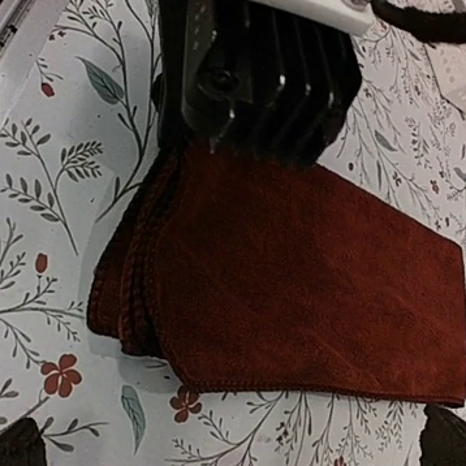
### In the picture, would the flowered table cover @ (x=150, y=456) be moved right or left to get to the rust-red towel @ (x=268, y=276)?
right

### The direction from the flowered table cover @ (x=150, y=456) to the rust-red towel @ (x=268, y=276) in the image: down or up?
up

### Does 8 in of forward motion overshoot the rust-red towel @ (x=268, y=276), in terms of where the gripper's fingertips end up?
yep

